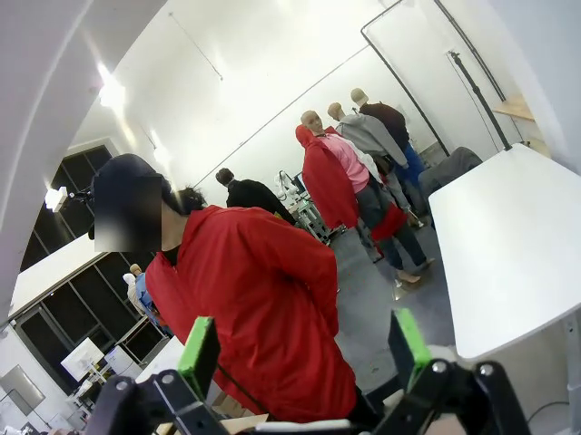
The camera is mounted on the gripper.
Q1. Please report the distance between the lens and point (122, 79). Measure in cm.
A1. 564.5 cm

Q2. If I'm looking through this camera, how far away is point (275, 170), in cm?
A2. 646.2 cm

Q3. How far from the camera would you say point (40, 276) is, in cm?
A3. 484.8 cm

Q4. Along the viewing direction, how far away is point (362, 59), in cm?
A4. 523.2 cm

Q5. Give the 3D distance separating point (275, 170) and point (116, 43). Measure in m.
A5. 4.859 m

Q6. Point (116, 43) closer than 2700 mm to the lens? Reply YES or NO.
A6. YES

